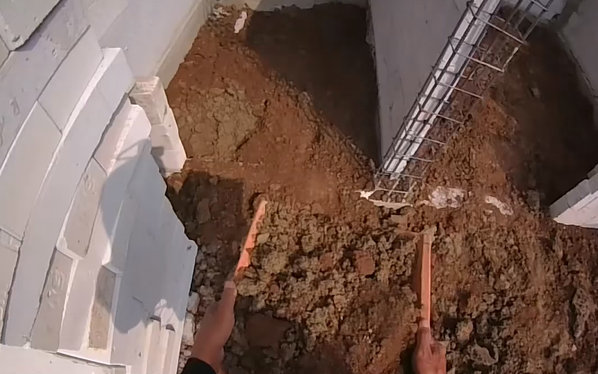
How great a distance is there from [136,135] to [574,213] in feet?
6.304

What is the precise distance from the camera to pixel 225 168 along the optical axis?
161.9cm

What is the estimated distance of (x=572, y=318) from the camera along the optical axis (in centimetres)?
122.8

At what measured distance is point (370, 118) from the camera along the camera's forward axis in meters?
1.858

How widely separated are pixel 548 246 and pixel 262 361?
1682mm

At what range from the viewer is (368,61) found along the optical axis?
6.631 feet

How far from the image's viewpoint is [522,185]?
1706 millimetres

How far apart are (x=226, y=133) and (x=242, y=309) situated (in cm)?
135.9

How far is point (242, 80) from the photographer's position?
1.998 meters

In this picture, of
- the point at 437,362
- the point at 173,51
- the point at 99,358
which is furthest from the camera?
the point at 173,51

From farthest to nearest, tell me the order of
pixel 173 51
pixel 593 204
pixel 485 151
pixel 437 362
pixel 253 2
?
pixel 253 2 → pixel 173 51 → pixel 485 151 → pixel 593 204 → pixel 437 362

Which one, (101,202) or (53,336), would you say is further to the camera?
(101,202)

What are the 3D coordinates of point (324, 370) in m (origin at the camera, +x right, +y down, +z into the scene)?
(0.038, 0.274, 0.470)

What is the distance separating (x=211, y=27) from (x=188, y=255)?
1749mm

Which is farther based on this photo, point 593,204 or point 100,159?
point 593,204

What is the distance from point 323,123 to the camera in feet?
5.916

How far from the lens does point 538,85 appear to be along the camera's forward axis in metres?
2.090

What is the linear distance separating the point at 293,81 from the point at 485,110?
1.173 meters

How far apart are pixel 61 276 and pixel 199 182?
1015mm

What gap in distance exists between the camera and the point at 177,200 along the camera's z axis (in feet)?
5.126

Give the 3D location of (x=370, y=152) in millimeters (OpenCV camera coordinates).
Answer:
(362, -180, 1752)

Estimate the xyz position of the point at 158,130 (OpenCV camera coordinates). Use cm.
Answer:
(-54.9, -24.1, 129.3)

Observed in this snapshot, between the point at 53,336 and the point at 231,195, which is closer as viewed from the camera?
the point at 53,336
